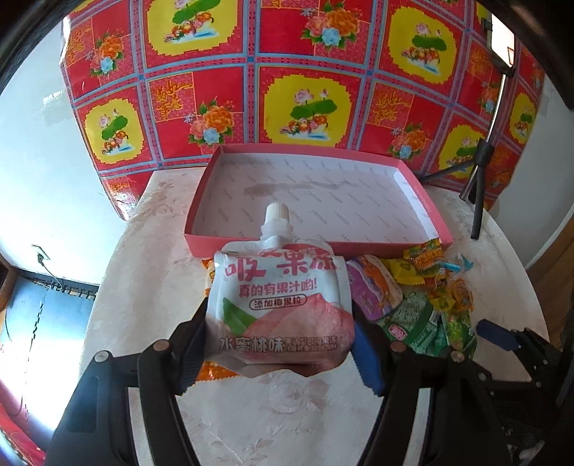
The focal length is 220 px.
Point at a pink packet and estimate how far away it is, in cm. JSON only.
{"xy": [280, 301], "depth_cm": 10.1}
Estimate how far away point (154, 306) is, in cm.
16.7
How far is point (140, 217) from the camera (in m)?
0.231
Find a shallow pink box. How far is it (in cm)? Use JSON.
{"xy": [361, 203], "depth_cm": 26.3}
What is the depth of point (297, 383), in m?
0.138
